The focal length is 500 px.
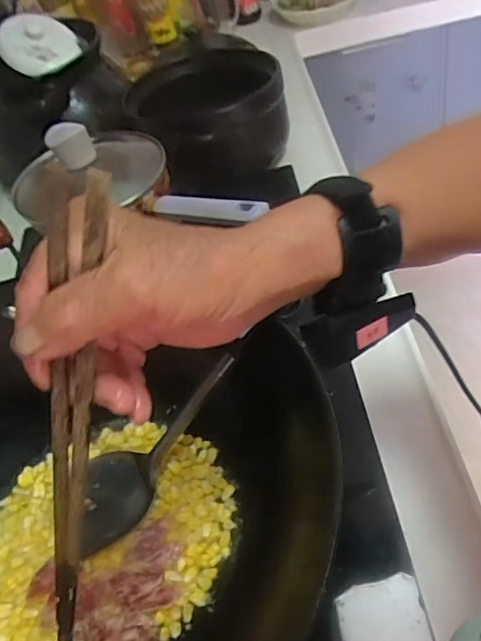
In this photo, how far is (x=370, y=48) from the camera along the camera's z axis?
119.7 cm

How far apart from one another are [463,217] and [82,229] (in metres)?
0.186

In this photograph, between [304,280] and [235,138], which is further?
[235,138]

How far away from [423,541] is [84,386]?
1.107ft

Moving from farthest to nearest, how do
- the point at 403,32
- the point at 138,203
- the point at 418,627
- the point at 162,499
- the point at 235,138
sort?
1. the point at 403,32
2. the point at 235,138
3. the point at 138,203
4. the point at 162,499
5. the point at 418,627

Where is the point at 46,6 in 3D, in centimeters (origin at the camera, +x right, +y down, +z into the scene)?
(-37.4, -63.2, 135.1)

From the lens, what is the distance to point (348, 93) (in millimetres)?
1317

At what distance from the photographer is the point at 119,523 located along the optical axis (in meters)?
0.441

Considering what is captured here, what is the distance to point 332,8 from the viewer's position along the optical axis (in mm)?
1175

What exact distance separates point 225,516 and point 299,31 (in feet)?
3.689

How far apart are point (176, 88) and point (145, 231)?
77.6cm

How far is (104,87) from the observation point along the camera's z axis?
0.923 meters

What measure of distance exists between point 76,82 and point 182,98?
0.498 ft

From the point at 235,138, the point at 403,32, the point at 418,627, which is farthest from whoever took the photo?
the point at 403,32

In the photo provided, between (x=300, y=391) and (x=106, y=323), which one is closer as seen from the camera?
(x=106, y=323)

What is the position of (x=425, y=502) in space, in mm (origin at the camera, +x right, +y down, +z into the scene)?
(180, 179, 443)

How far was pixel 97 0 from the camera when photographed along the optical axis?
1.283 metres

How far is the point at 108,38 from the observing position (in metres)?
1.329

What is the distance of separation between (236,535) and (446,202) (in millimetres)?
295

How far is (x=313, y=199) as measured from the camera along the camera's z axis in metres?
0.264

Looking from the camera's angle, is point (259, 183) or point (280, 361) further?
point (259, 183)

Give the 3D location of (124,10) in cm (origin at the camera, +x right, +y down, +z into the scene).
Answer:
(-20.6, -61.2, 127.6)

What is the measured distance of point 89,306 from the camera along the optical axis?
0.221m
